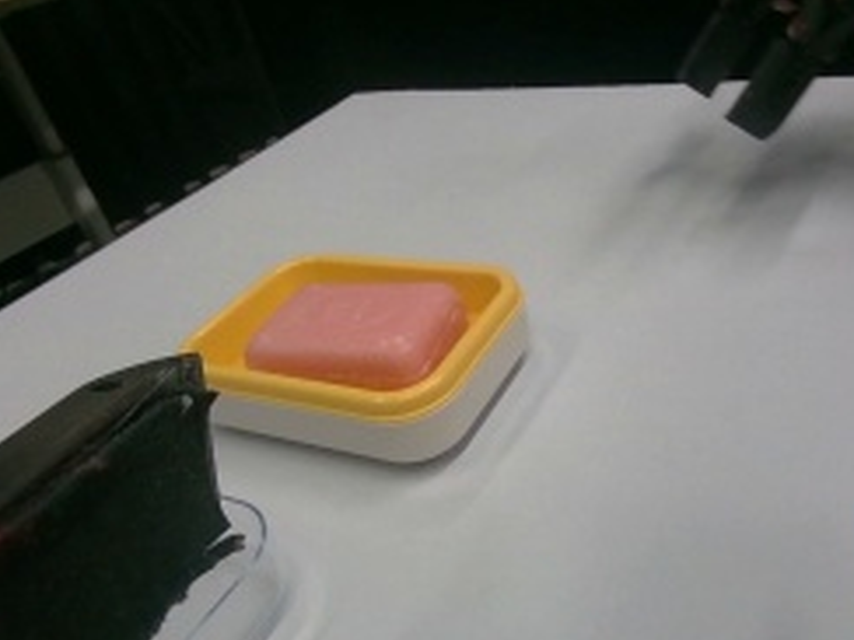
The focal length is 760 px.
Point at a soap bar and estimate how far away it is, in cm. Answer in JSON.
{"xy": [362, 333], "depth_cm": 28.7}
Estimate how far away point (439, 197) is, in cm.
48.5
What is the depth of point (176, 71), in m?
1.65
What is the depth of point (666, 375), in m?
0.30
